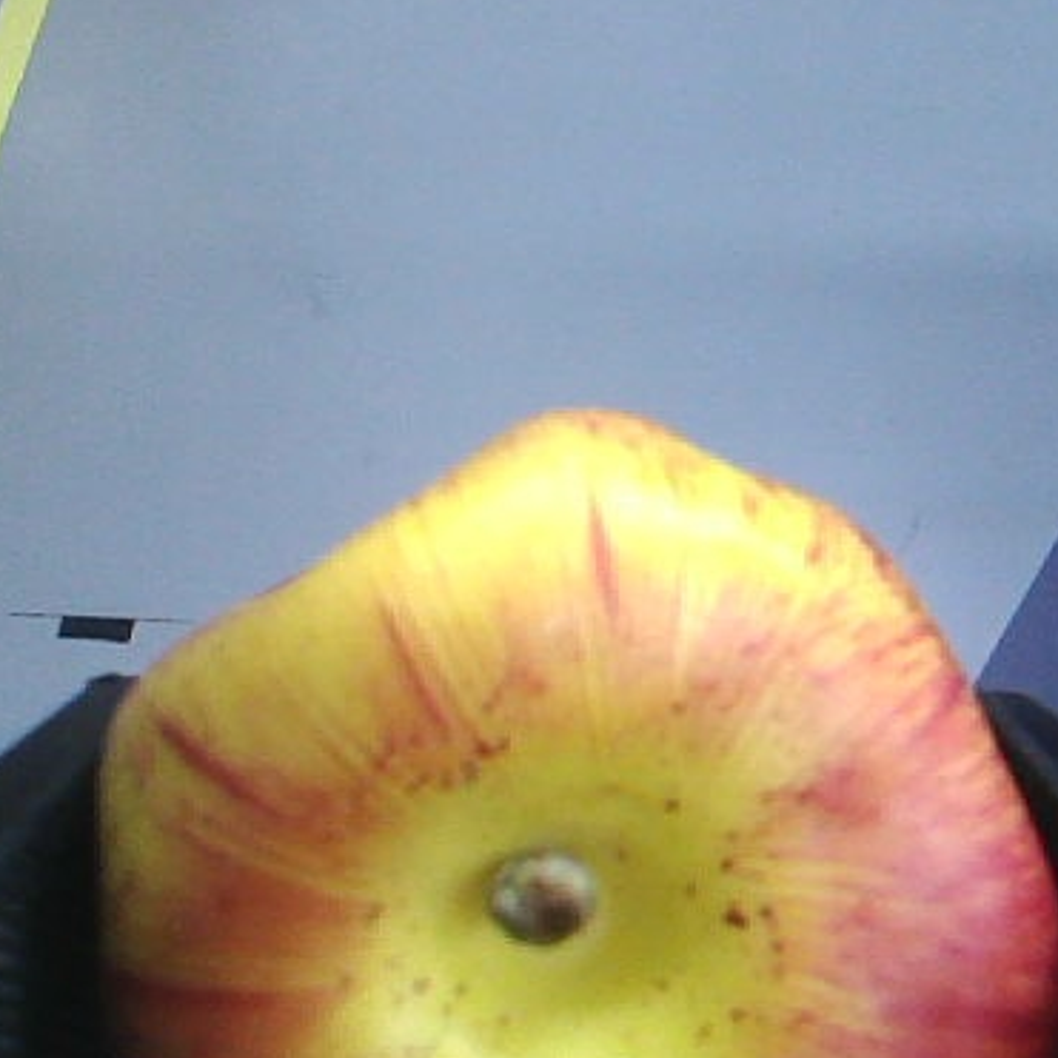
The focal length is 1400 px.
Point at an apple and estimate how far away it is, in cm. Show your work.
Pixel: (583, 822)
Opposite edges: (101, 787), (1013, 787)
Size in the image = 1013 - 101 = 912 px
Actual size ≈ 6.2 cm
Depth = focal length × actual size / size in the image = 1400 × 6.2 / 912 = 9.5 cm
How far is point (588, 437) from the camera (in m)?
0.101
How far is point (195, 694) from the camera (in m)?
0.094
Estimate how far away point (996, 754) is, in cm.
9.9
